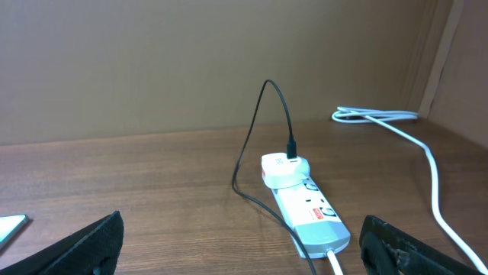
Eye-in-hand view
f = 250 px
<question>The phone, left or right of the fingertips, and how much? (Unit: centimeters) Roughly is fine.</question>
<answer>Roughly 33 cm left for the phone.</answer>
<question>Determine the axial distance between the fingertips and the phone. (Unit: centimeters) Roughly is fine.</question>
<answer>About 20 cm along the axis.</answer>
